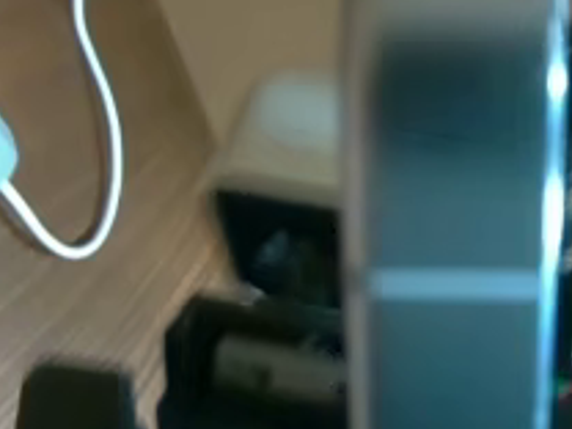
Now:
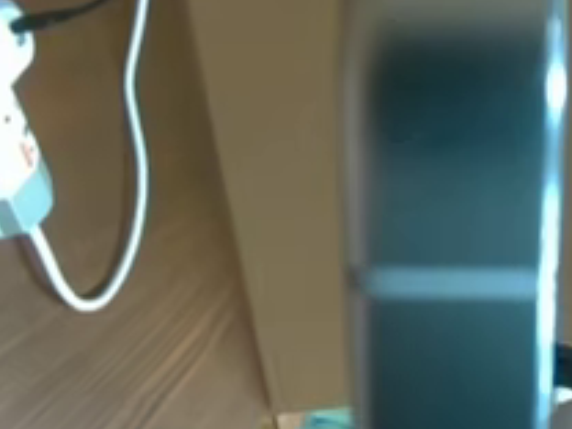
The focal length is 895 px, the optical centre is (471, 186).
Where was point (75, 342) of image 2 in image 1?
[73, 289]
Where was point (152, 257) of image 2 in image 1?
[140, 193]
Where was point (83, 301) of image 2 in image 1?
[73, 248]
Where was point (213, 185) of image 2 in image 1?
[191, 113]
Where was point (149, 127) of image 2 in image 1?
[109, 61]
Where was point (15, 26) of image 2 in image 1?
out of view
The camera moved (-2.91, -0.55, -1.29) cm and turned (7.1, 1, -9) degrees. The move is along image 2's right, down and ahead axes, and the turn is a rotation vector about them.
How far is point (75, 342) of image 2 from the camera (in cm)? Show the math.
In image 1: (73, 289)
Lens distortion: small
With the camera's turn undone = (73, 289) rotated by (-7.1, -1, 9) degrees = (26, 337)
Shift in x = 26 − 75 = -49 px
Pixels from centre = 26 − 471 = -445 px
Depth = (focal length × move right − pixels from centre × move ahead) / shift = (895 × (-2.91) − (-445) × (-1.29)) / (-49) = (-2604.45 − 574.05) / (-49) = -3178.5 / (-49) = 64.9 cm
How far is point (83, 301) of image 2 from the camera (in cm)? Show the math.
In image 1: (73, 248)
Lens distortion: small
With the camera's turn undone = (73, 248) rotated by (-7.1, -1, 9) degrees = (36, 295)
Shift in x = 36 − 83 = -47 px
Pixels from centre = 36 − 471 = -435 px
Depth = (focal length × move right − pixels from centre × move ahead) / shift = (895 × (-2.91) − (-435) × (-1.29)) / (-47) = (-2604.45 − 561.15) / (-47) = -3165.6 / (-47) = 67.4 cm
